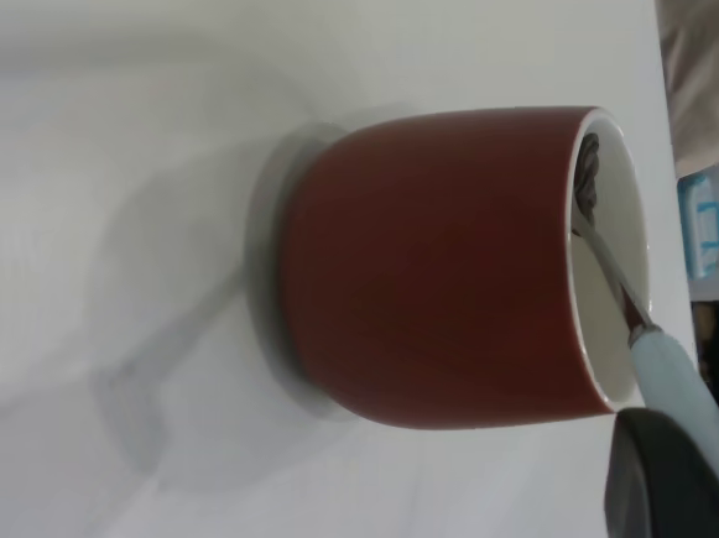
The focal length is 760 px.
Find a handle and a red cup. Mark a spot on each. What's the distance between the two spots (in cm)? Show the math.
Handle: at (713, 205), depth ≈ 140.3 cm
Red cup: at (438, 307), depth ≈ 18.3 cm
Difference in the image plane ≈ 58.2 cm
Depth difference = 140.3 − 18.3 = 122.0 cm
Distance = √(difference in the image plane² + depth difference²) = √(58.2² + 122.0²) = 135.2 cm
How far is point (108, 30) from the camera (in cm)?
17.6
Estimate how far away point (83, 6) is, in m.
0.171
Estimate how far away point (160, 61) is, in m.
0.189
